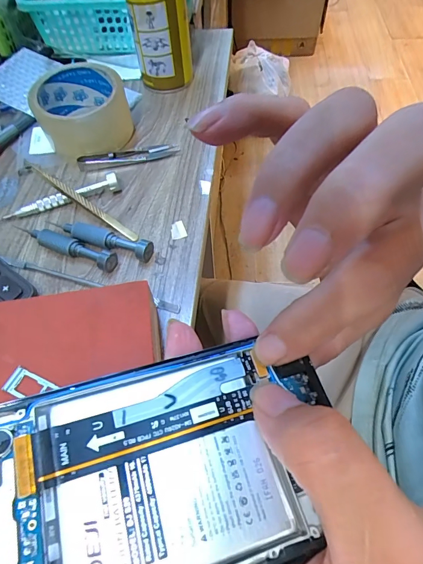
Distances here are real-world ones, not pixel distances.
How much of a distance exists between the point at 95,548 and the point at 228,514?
41 mm

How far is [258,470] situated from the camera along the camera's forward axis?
0.121m

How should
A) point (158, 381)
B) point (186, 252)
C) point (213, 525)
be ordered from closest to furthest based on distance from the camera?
1. point (213, 525)
2. point (158, 381)
3. point (186, 252)

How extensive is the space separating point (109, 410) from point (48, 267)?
0.215 meters

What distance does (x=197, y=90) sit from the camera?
43.8cm

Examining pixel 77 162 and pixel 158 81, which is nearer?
pixel 77 162

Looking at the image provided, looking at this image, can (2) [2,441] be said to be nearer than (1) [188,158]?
Yes

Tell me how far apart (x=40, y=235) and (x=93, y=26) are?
342 millimetres

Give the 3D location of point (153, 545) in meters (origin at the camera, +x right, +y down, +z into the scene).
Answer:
(-0.017, 0.080, 0.108)

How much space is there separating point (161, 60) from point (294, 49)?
1689mm

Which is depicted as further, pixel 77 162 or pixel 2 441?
pixel 77 162

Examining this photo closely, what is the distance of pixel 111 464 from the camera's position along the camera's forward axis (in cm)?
11.7

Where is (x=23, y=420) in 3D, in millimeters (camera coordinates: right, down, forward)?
(-65, 48, 124)

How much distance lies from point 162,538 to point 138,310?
14.6 cm

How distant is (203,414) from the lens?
0.129 metres

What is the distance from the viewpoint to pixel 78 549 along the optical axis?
0.106 m

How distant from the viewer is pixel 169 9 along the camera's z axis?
38.0 centimetres

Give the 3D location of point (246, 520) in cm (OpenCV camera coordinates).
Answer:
(1.1, 7.6, 11.3)

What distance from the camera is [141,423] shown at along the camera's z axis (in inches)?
4.93

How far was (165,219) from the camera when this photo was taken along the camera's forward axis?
1.088 ft

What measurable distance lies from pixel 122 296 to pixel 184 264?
0.076 m

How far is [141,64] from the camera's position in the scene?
43.2 centimetres

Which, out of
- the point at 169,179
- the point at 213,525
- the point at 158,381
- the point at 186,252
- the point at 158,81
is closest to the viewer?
the point at 213,525
